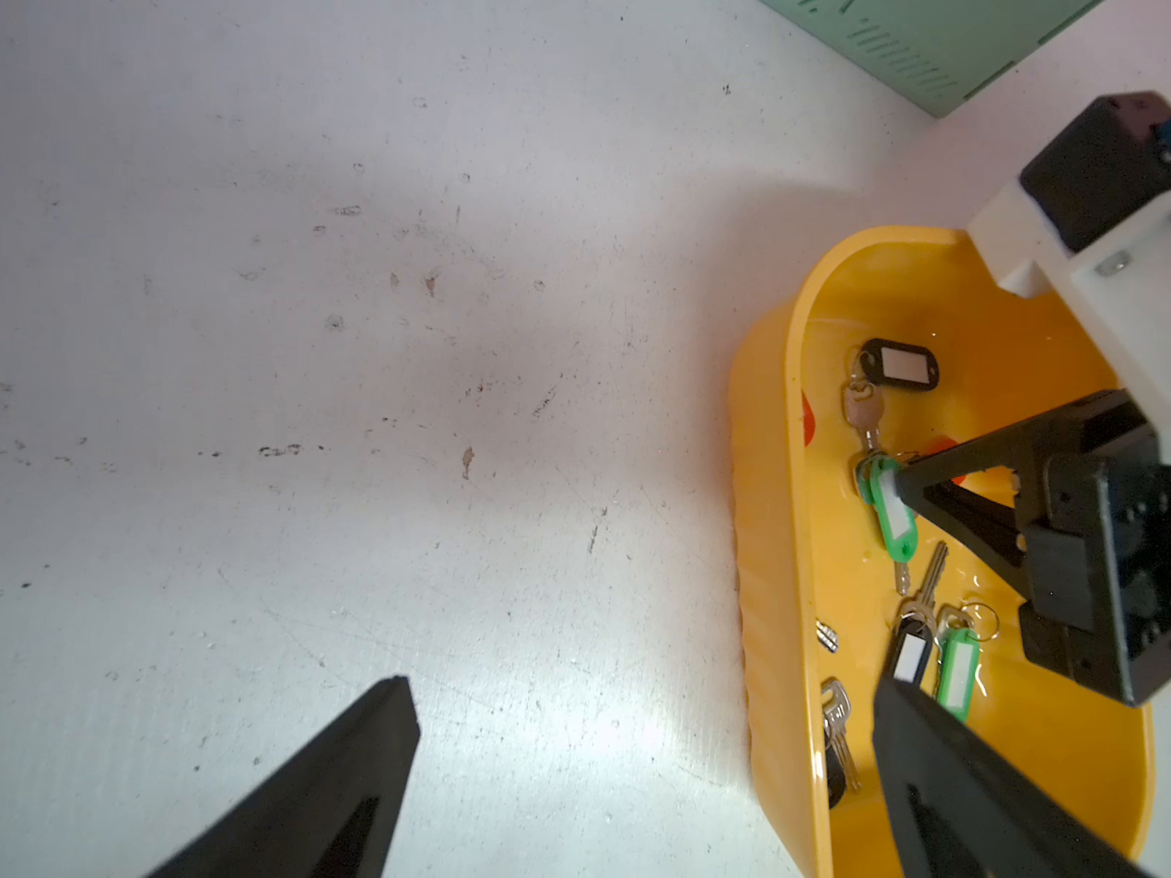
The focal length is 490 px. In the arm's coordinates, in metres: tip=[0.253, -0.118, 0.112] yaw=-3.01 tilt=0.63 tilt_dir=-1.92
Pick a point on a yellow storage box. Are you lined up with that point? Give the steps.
Yellow storage box: pixel (1064, 748)
Going straight down, the gripper lands at: (554, 592)
Error right in the image ≈ 0.224 m
Error up in the image ≈ -0.073 m
Image right, in the arm's axes = (cos(yaw), sin(yaw)) = (cos(-3.01), sin(-3.01)) = (-0.991, -0.131)
Image up, in the arm's axes = (-sin(yaw), cos(yaw)) = (0.131, -0.991)
Move = error right × image right + error up × image up = 0.224 × (-0.991, -0.131) + (-0.073) × (0.131, -0.991) = (-0.232, 0.043) m
Goal = tip + move = (0.253, -0.118) + (-0.232, 0.043) = (0.021, -0.075) m
Distance to move = √((-0.232)² + 0.043²) = 0.236 m
Lined up (within 0.02 m)? 0.236 ≥ 0.02, so no
